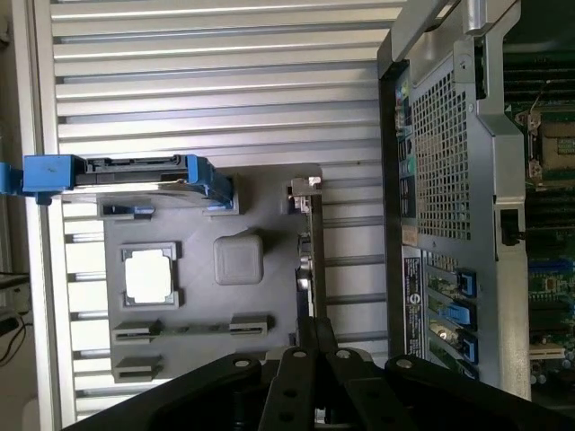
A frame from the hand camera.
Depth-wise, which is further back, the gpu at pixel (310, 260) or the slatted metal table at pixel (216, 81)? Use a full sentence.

Between the gpu at pixel (310, 260) and the slatted metal table at pixel (216, 81), the one lying at greater depth is the slatted metal table.

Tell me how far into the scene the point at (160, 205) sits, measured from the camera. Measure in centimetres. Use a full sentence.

The point at (160, 205) has a depth from the camera of 32 cm.

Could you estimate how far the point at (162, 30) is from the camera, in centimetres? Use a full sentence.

The picture puts the point at (162, 30) at a depth of 36 cm.

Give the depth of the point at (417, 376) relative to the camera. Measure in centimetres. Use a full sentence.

The distance from the camera to the point at (417, 376) is 9 cm.

